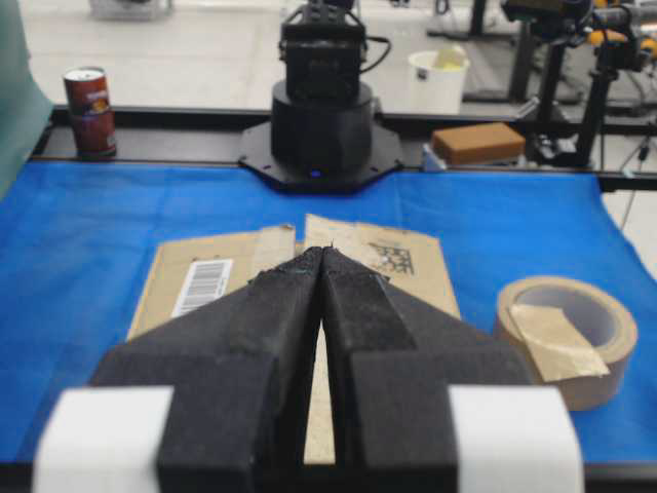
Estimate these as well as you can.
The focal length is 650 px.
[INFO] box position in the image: column 196, row 278
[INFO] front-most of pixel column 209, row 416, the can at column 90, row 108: pixel column 209, row 416
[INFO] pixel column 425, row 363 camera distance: 72 mm
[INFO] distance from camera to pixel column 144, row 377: 69 mm
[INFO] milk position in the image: not found
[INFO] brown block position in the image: column 477, row 142
